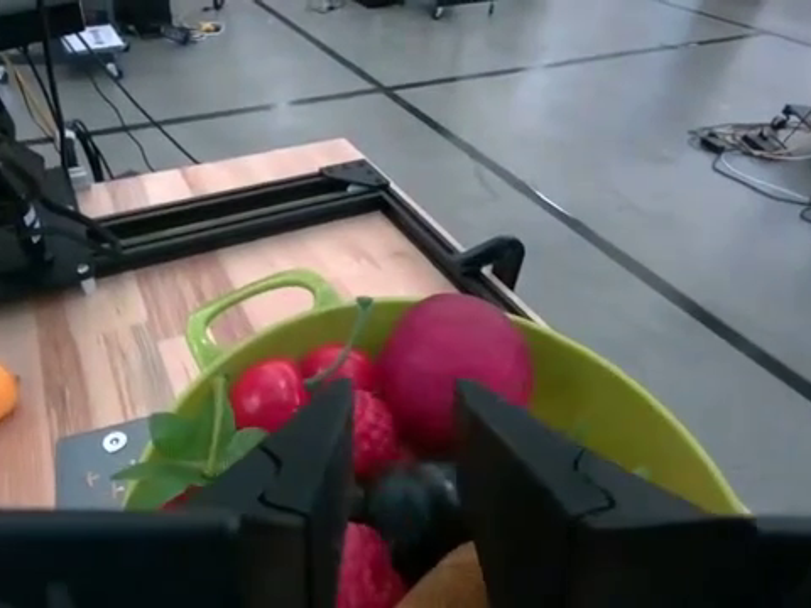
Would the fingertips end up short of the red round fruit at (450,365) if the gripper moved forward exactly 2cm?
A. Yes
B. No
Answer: A
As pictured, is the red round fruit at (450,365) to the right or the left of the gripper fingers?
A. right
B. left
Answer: A
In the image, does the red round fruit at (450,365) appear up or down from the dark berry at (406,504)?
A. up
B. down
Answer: A
